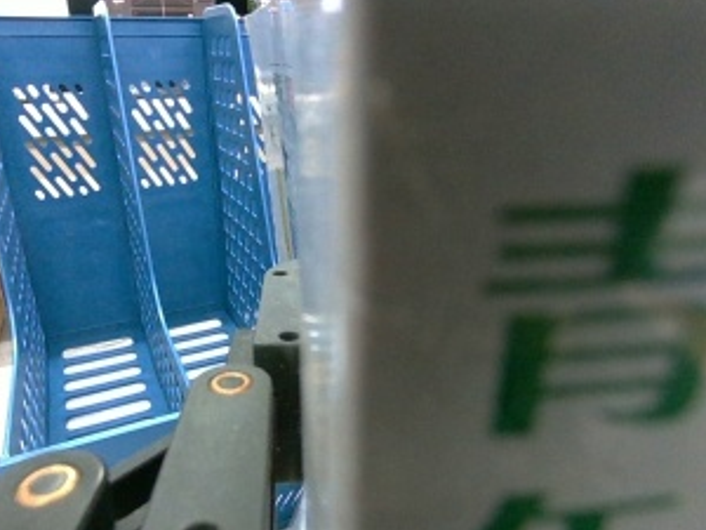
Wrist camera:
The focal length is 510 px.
Of the spot at pixel <570, 182> and the spot at pixel <97, 55>, the shallower in depth is the spot at pixel <570, 182>.
The 3D distance between the spot at pixel <182, 102> and the spot at pixel <97, 55> comes to 0.071 meters.
The distance from the camera to the spot at pixel <29, 297> is 0.367 meters.
The range offset of the spot at pixel <104, 126> beyond the spot at pixel <81, 469> is 0.330 meters.
